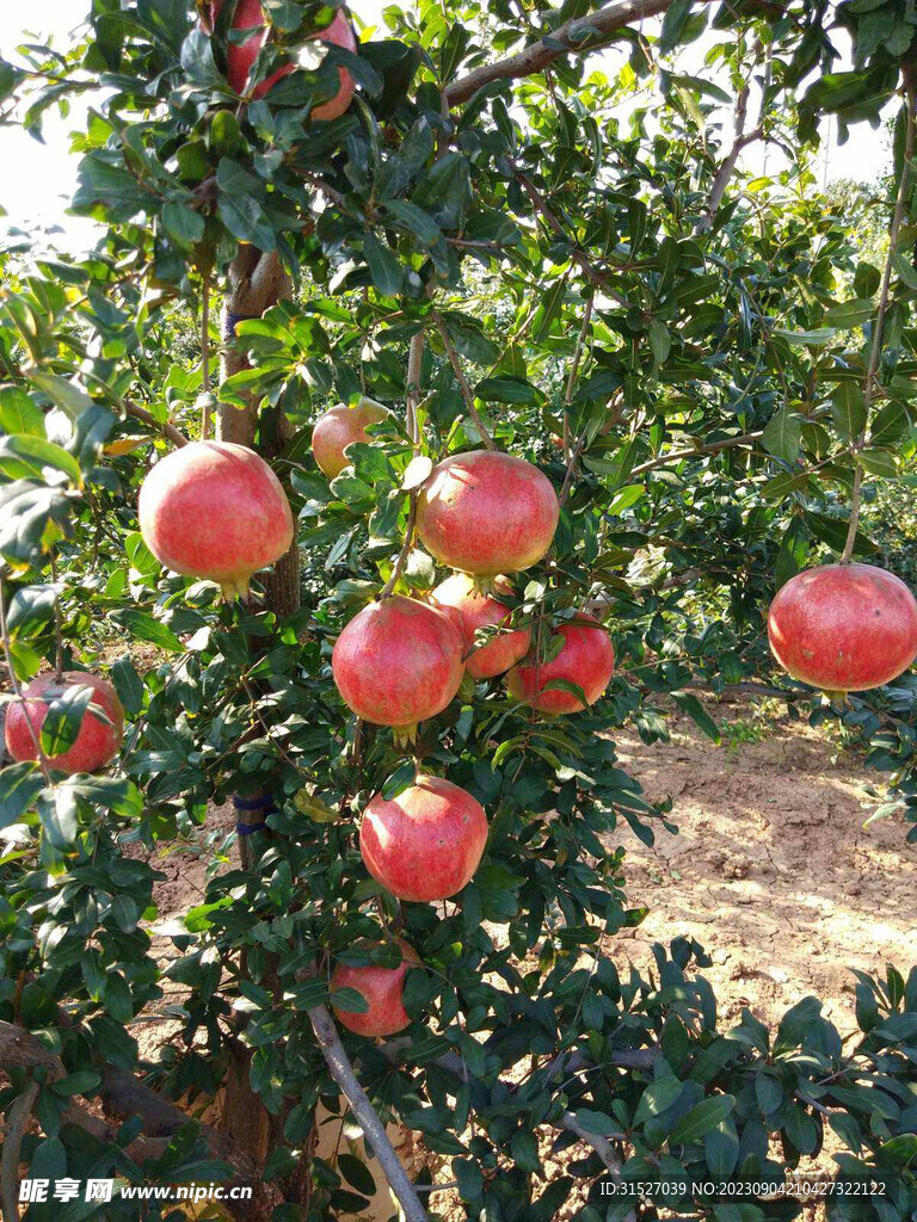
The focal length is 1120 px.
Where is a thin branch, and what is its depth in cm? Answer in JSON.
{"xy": [205, 356], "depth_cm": 64.1}
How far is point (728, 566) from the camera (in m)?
1.197
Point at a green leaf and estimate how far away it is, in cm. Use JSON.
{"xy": [147, 628], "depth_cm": 77.7}
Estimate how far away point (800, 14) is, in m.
0.751
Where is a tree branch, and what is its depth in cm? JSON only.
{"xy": [462, 380], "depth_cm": 67.5}
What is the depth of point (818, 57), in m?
0.754
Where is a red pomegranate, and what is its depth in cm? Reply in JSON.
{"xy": [215, 513], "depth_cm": 65.6}
